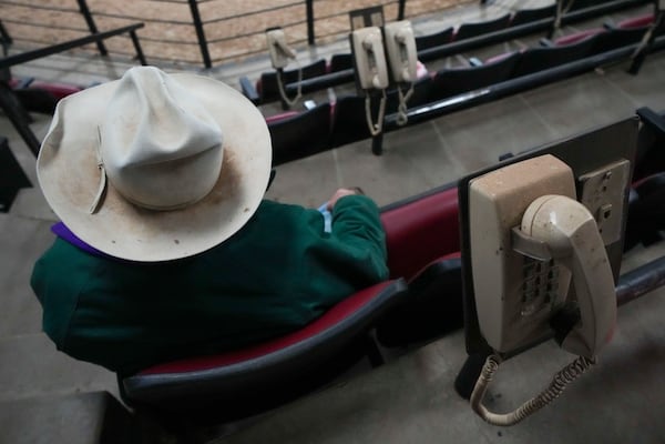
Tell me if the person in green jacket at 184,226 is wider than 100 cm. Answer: Nope
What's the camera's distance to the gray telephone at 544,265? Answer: 60.3 cm
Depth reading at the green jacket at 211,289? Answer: 72.5 cm
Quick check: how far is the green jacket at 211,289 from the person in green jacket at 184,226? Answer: 9.8 cm
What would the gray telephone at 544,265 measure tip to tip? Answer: 30.3 cm
